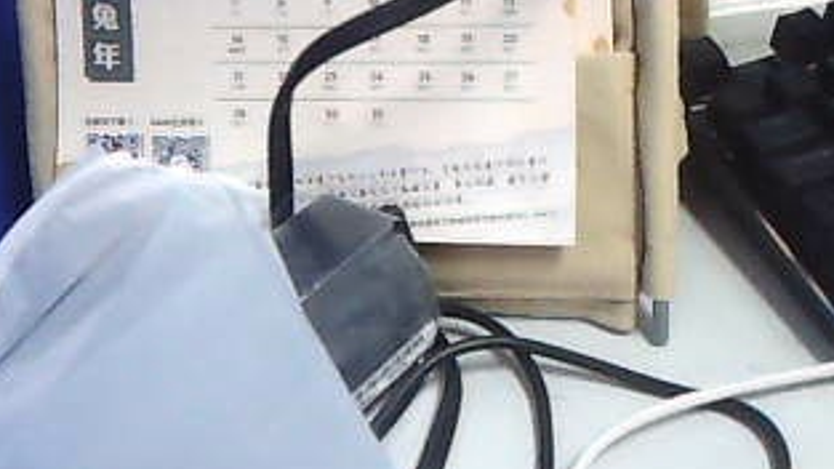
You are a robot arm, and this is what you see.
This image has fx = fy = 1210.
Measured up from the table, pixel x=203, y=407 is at 5.8 centimeters.
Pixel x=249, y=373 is 6.1 centimeters above the table.
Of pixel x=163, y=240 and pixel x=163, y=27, pixel x=163, y=240 is lower.
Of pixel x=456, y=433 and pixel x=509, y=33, pixel x=456, y=433 is lower.
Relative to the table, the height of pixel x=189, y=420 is 5.7 centimeters.
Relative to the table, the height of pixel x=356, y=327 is 3.3 centimeters.
